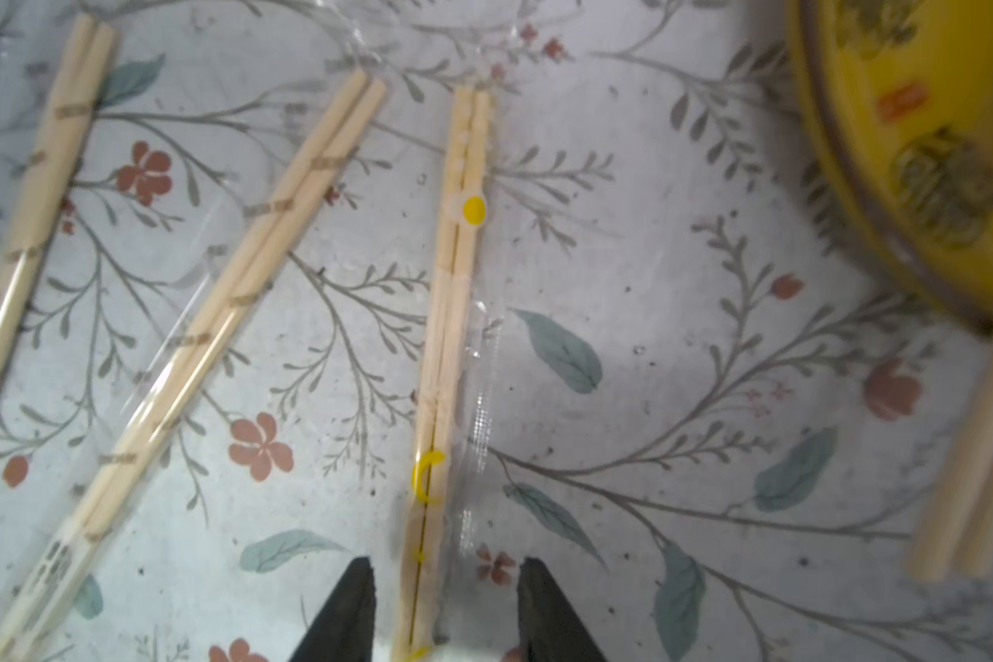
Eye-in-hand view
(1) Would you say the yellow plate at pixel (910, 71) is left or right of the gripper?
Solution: right
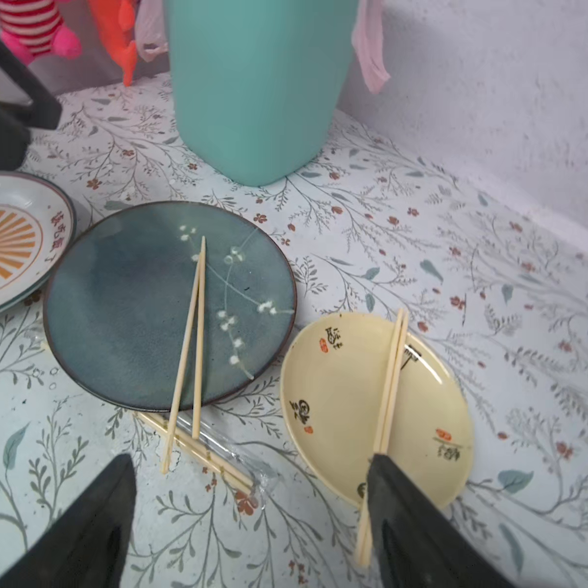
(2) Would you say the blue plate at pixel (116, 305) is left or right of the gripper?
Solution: left
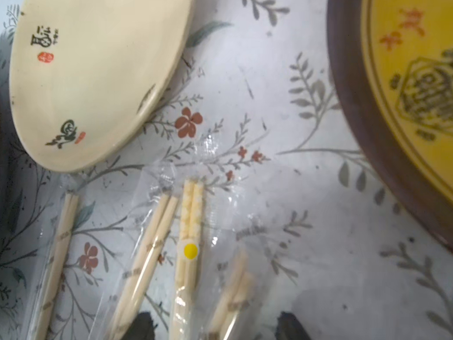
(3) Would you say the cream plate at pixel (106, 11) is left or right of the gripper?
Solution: left
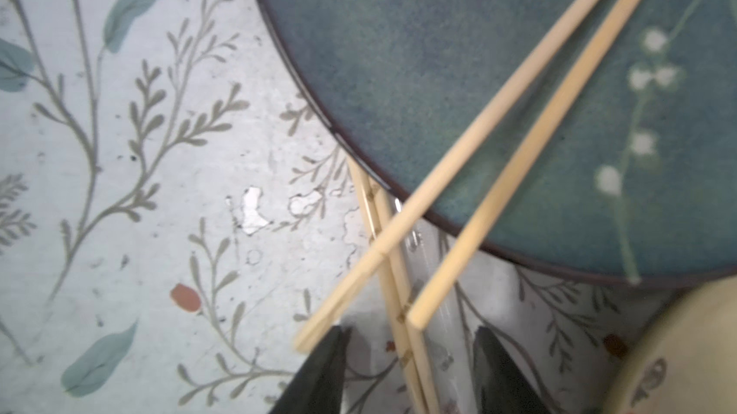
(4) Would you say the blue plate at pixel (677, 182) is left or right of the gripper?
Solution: right
